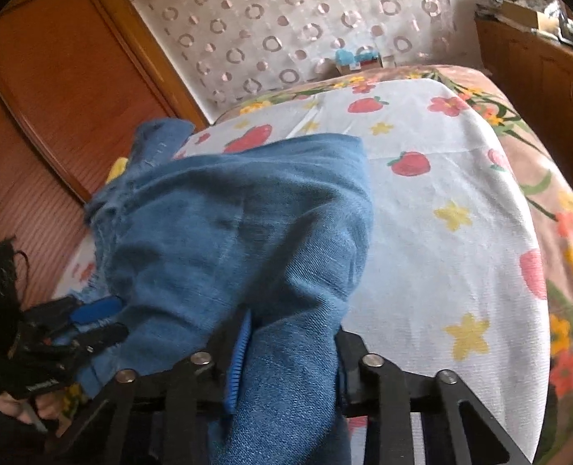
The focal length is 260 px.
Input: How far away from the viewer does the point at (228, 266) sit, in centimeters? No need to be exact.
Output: The point at (228, 266) sits about 14 cm away.
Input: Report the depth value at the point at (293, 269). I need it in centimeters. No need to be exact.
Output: Roughly 11 cm from the viewpoint.
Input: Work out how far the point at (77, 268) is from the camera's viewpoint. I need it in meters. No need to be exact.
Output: It's roughly 0.36 m from the lens.
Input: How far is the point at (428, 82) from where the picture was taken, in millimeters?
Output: 271 mm or so.
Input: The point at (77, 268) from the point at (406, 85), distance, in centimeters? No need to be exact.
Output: approx 63 cm
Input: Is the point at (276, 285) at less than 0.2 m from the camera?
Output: yes
